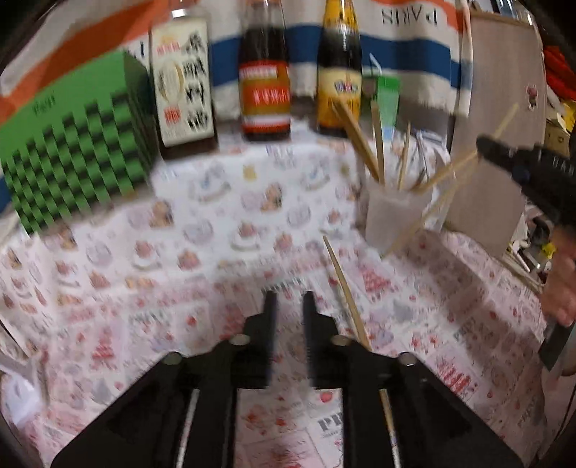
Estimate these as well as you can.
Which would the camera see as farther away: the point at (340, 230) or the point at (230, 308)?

The point at (340, 230)

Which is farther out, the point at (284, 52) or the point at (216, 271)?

The point at (216, 271)

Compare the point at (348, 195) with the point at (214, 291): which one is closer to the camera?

The point at (214, 291)

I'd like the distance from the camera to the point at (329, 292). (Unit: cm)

25 cm

